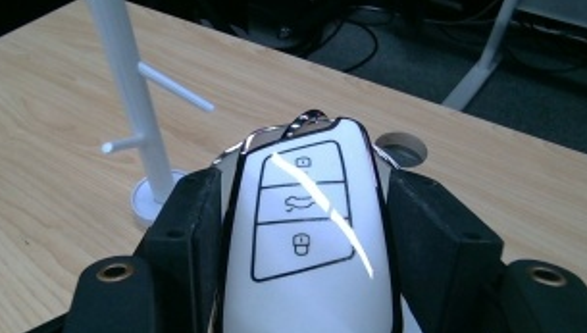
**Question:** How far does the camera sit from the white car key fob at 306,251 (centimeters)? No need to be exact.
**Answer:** around 9 cm

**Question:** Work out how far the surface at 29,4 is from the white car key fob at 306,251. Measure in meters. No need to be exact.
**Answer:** around 0.90 m

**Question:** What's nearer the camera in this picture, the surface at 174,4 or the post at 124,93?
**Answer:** the post at 124,93

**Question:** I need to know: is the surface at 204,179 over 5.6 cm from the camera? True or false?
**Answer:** true

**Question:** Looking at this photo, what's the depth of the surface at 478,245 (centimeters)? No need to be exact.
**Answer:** around 7 cm

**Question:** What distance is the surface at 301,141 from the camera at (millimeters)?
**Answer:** around 122 mm

